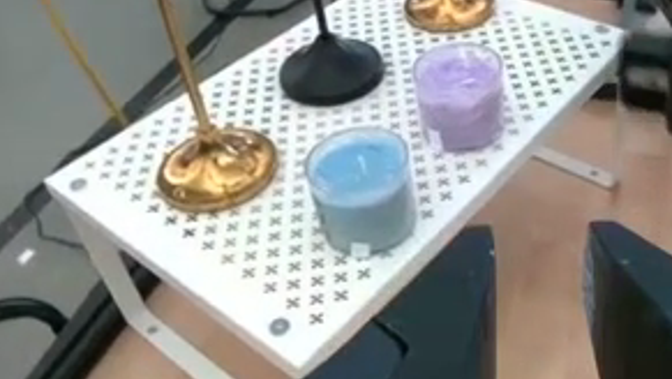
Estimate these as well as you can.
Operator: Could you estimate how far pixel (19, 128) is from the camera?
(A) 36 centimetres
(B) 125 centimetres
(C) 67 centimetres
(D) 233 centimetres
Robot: (D)
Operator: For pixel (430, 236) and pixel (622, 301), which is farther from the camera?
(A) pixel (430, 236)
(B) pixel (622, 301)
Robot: (A)
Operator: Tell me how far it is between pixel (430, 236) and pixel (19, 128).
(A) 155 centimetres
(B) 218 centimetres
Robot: (B)
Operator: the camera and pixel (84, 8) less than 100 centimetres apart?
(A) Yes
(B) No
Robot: (B)
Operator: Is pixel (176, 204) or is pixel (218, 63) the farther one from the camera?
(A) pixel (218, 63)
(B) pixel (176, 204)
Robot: (A)
